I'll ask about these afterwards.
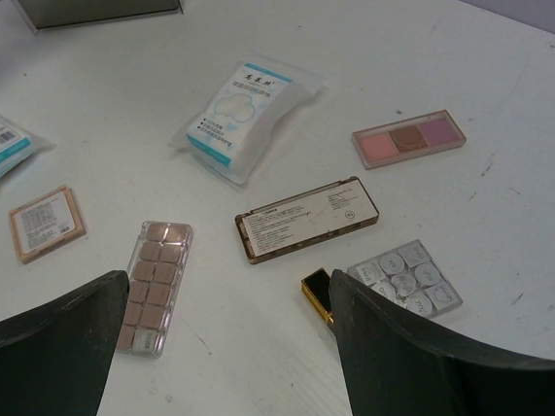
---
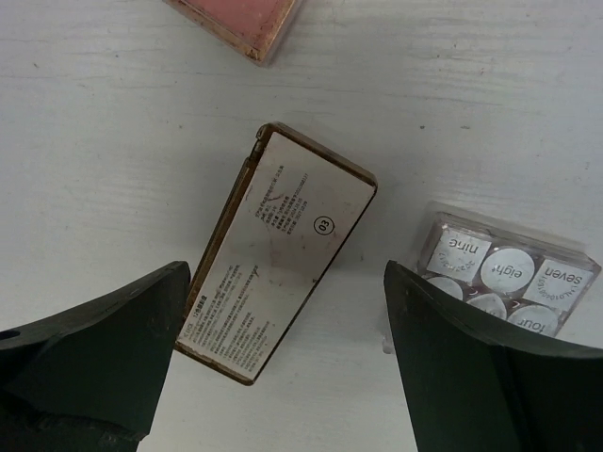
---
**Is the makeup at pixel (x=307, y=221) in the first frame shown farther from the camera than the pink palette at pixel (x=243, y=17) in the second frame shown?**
Yes

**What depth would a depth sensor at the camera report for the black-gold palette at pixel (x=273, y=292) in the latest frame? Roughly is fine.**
170 mm

